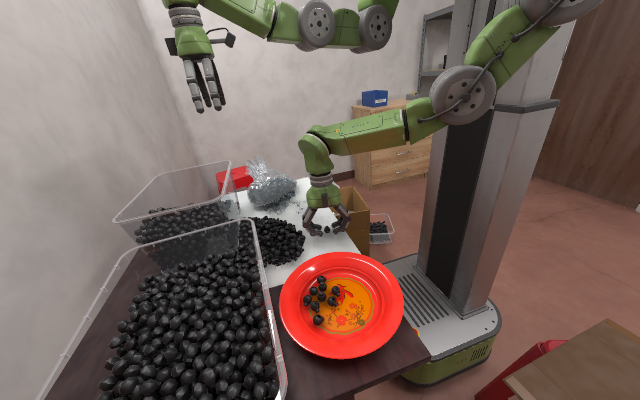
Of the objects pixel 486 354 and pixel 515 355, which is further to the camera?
pixel 515 355

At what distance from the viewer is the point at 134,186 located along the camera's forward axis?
3.408 feet

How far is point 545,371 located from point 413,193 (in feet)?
5.980

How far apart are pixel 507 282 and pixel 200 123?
250.4 centimetres

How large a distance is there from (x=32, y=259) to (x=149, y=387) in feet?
1.732

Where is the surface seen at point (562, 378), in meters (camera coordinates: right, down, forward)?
(0.551, 0.405, 0.523)

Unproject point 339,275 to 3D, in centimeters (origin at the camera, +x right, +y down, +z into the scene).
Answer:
(4.6, 17.6, 53.7)

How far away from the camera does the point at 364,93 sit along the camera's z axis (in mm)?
2174

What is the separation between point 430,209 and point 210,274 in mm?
800

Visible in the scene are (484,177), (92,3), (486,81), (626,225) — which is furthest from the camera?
(626,225)

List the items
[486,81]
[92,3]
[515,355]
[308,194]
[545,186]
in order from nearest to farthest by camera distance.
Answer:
[486,81]
[308,194]
[515,355]
[92,3]
[545,186]

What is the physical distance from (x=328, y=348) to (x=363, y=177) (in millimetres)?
2213

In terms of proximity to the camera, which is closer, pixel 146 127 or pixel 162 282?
pixel 162 282

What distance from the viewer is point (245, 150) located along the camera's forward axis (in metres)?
2.248

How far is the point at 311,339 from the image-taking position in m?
0.391

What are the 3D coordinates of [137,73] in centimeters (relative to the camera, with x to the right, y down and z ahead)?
(-106.5, -73.8, 134.3)

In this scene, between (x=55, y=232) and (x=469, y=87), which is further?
(x=55, y=232)

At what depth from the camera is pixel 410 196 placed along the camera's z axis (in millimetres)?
2211

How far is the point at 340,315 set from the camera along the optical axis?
449mm

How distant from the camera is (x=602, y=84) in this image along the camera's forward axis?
5.592 feet

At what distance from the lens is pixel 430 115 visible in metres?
0.441

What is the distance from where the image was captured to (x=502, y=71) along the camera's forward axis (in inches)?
14.86

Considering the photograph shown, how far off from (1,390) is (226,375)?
51.0cm
